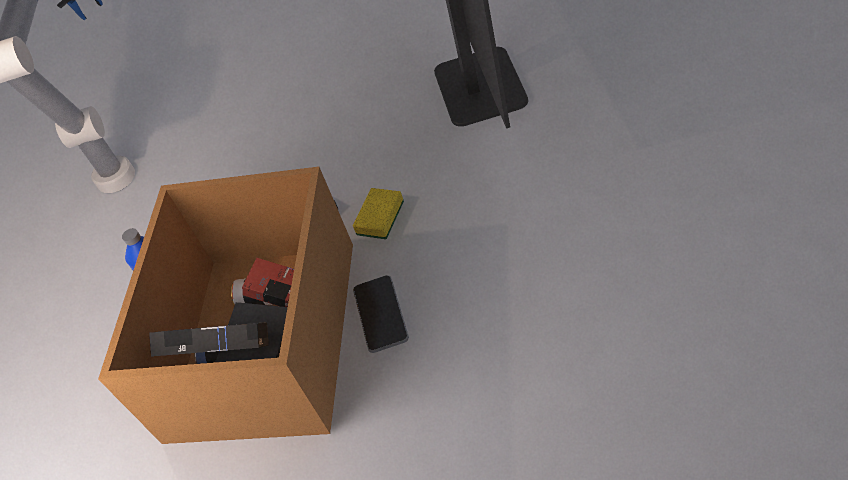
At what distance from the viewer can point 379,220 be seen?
63.88 inches

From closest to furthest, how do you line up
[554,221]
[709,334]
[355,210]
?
[709,334] < [554,221] < [355,210]

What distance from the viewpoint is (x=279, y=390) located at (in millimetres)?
1277

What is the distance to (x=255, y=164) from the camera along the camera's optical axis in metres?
1.846

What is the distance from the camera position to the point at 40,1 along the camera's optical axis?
8.243 ft

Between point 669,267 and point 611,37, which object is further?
point 611,37

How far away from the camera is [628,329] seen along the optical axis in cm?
139.2

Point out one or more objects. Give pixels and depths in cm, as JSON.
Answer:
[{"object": "monitor", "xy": [470, 84], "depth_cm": 181.0}, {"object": "sponge", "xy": [378, 213], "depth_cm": 163.5}]

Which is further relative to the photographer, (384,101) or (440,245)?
(384,101)

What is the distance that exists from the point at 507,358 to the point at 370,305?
276 mm

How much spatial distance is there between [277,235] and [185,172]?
39.9 cm

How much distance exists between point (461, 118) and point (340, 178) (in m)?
0.286

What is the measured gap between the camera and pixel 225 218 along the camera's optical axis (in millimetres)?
1570

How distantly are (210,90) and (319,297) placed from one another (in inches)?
34.28

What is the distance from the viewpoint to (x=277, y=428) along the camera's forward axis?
4.513 feet

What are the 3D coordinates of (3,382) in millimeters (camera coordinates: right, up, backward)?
(-798, -270, -1599)

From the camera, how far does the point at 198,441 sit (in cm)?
142.5

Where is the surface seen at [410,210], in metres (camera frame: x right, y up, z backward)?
(-0.027, 0.058, -1.663)
